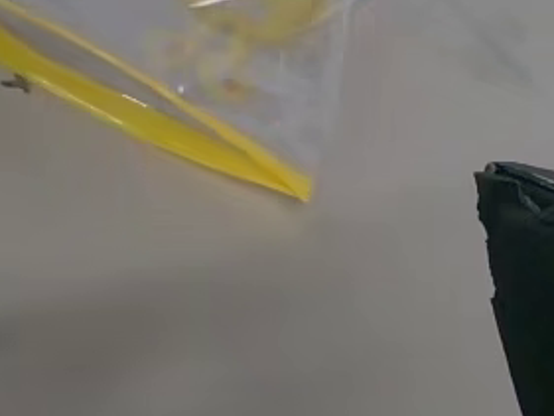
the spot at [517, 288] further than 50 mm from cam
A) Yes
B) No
A) Yes
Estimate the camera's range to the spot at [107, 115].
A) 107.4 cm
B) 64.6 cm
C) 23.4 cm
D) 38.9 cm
C) 23.4 cm
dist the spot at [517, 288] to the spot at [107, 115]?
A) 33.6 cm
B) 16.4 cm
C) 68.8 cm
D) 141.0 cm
B) 16.4 cm
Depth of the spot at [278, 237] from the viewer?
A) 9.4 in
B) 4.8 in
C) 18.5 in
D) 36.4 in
A) 9.4 in
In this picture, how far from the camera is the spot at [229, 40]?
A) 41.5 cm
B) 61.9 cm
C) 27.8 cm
C) 27.8 cm
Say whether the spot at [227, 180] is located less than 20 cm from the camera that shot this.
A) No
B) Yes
A) No
